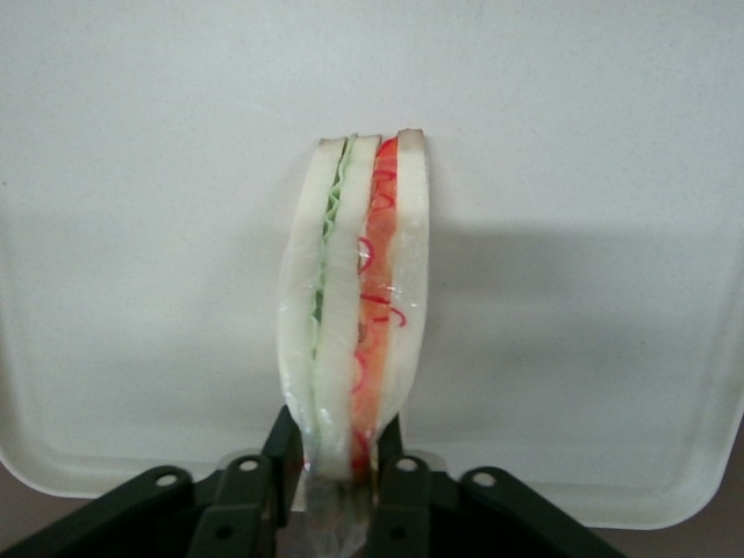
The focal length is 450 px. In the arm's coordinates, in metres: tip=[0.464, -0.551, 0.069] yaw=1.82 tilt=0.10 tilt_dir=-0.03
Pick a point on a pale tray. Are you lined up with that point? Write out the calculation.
Pale tray: pixel (605, 174)
Spot straight below the gripper: (341, 429)
Error right in the picture ≈ 0.113 m
Error up in the picture ≈ 0.087 m
Picture right, in the arm's axes = (cos(yaw), sin(yaw)) = (cos(1.82), sin(1.82)) = (-0.247, 0.969)
Picture up, in the arm's axes = (-sin(yaw), cos(yaw)) = (-0.969, -0.247)
Move = error right × picture right + error up × picture up = 0.113 × (-0.247, 0.969) + 0.087 × (-0.969, -0.247) = (-0.112, 0.088) m
Target = tip + move = (0.464, -0.551) + (-0.112, 0.088) = (0.352, -0.463) m
Distance to move = √((-0.112)² + 0.088²) = 0.142 m
Lined up (within 0.02 m)? 0.142 ≥ 0.02, so no
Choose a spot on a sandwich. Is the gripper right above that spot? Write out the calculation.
Sandwich: pixel (355, 326)
Spot straight below the gripper: (341, 429)
Error right in the picture ≈ 0.007 m
Error up in the picture ≈ 0.045 m
Picture right, in the arm's axes = (cos(yaw), sin(yaw)) = (cos(1.82), sin(1.82)) = (-0.247, 0.969)
Picture up, in the arm's axes = (-sin(yaw), cos(yaw)) = (-0.969, -0.247)
Move = error right × picture right + error up × picture up = 0.007 × (-0.247, 0.969) + 0.045 × (-0.969, -0.247) = (-0.045, -0.004) m
Target = tip + move = (0.464, -0.551) + (-0.045, -0.004) = (0.419, -0.555) m
Distance to move = √((-0.045)² + (-0.004)²) = 0.045 m
Lined up (within 0.02 m)? 0.045 ≥ 0.02, so no
